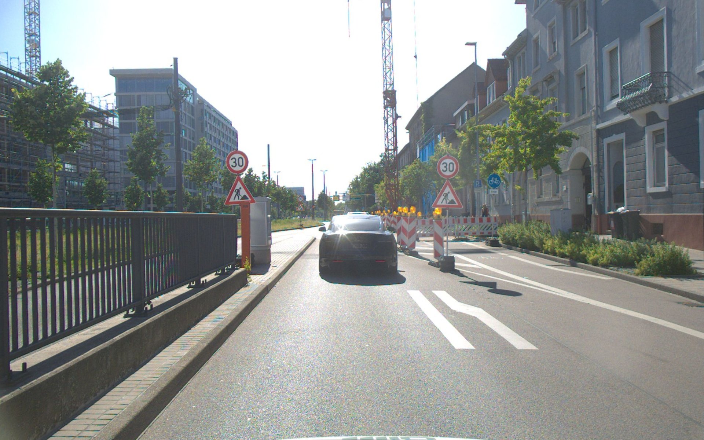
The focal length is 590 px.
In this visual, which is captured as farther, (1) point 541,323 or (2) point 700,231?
(2) point 700,231

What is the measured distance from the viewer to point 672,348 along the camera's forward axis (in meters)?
7.01

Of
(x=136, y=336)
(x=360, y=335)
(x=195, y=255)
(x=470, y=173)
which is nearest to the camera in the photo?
(x=136, y=336)

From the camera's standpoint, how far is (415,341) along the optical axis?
7.30 m

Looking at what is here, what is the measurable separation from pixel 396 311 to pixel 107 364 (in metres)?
5.38

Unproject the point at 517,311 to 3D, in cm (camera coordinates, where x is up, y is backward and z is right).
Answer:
(-144, -942, 255)

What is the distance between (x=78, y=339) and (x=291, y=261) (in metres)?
12.0

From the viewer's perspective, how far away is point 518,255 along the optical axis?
20152mm

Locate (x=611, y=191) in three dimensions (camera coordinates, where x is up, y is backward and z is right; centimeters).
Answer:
(102, -2544, 1090)

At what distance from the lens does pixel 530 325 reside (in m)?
8.30

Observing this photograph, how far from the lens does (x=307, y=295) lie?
36.0 ft

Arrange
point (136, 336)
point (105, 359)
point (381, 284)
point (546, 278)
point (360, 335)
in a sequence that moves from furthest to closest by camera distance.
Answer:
1. point (546, 278)
2. point (381, 284)
3. point (360, 335)
4. point (136, 336)
5. point (105, 359)

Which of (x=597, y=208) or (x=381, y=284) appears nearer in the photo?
(x=381, y=284)

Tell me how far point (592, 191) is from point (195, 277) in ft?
74.0

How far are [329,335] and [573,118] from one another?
983 inches

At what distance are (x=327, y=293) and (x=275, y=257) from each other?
7.23m

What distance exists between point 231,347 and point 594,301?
689 cm

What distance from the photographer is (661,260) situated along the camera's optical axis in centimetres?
1396

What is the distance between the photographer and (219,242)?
991 cm

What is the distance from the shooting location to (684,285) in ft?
39.1

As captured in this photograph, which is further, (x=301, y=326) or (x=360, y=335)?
(x=301, y=326)

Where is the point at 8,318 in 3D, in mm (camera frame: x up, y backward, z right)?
(-593, -3612, -2132)

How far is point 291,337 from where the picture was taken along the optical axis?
7.58 meters
